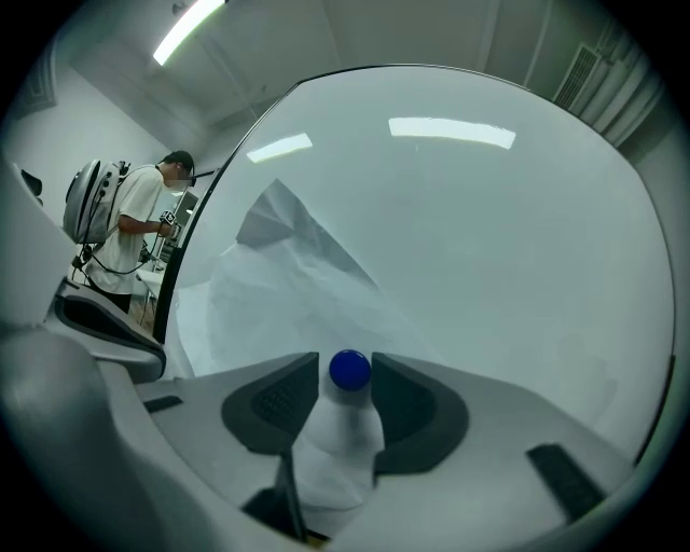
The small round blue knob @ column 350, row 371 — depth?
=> About 10.4 cm.
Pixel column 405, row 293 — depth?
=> About 11.0 cm.
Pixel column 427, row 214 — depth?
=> About 11.9 cm.
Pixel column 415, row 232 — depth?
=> About 11.8 cm.
